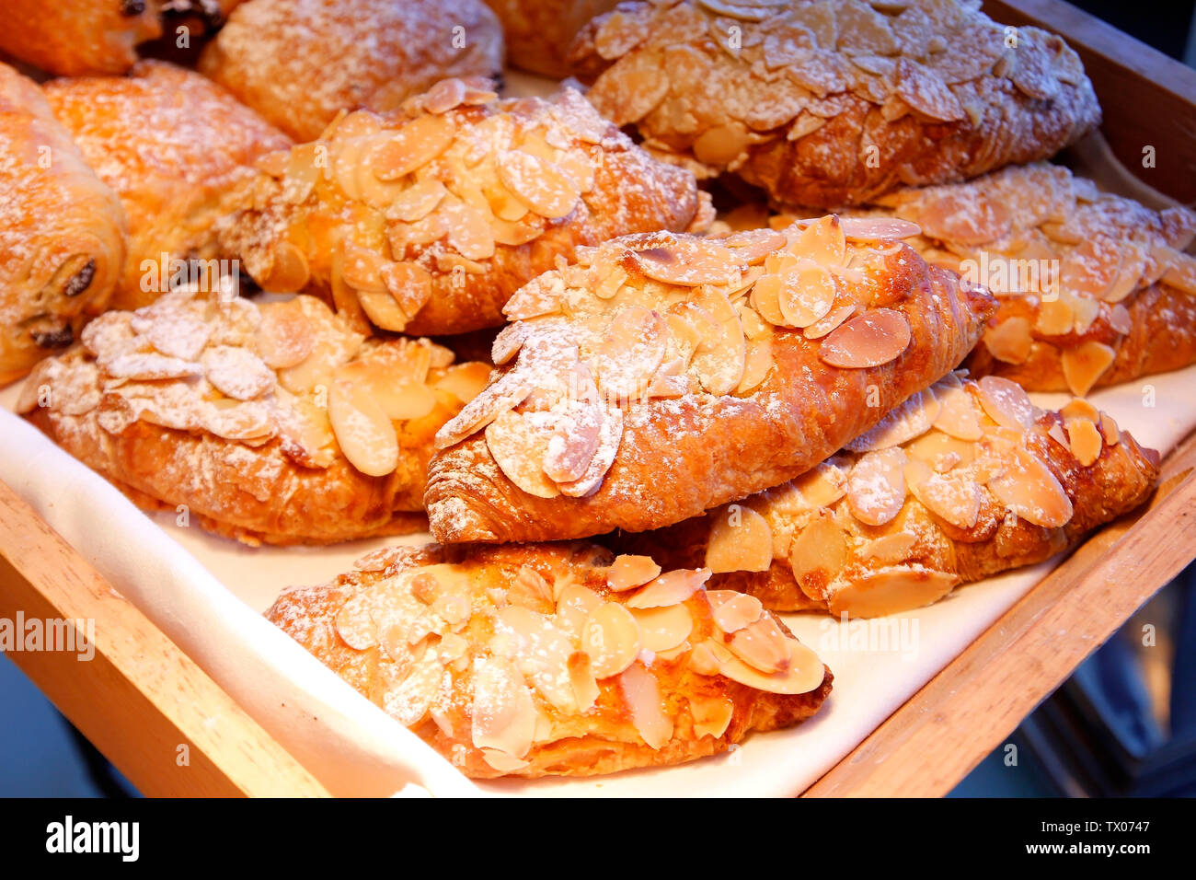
In the real world, how long is the sliced almond at x=891, y=592?
Options: 3 centimetres | 1 centimetre | 6 centimetres
3 centimetres
Estimate the camera's range to the sliced almond at x=891, y=592.
Options: 36 centimetres | 8 centimetres | 17 centimetres
36 centimetres
